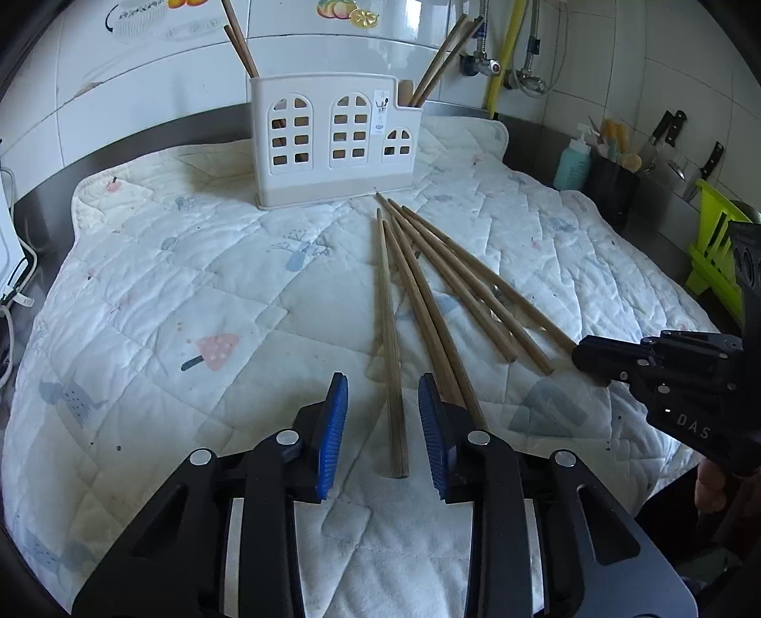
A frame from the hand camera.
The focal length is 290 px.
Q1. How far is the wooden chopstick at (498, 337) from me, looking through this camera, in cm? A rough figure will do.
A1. The wooden chopstick at (498, 337) lies at roughly 17 cm from the camera.

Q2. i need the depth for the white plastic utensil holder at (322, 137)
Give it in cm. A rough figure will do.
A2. The camera sees the white plastic utensil holder at (322, 137) at a depth of 25 cm.

